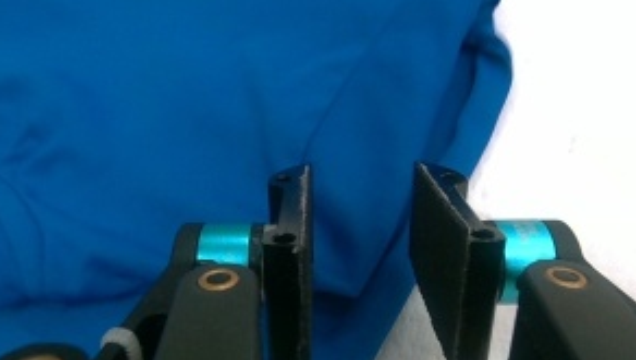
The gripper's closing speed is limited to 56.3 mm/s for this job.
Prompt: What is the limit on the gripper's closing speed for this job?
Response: The gripper's closing speed is limited to 56.3 mm/s.

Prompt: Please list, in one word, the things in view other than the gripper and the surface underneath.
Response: Fabric

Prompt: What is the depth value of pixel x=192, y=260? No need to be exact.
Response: About 8 cm.

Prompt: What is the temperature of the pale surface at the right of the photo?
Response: Cannot be determined from the photo

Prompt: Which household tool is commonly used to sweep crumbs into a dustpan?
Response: A hand brush

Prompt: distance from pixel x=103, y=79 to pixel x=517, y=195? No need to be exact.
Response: About 14 cm.

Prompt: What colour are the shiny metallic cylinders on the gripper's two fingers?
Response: Turquoise blue

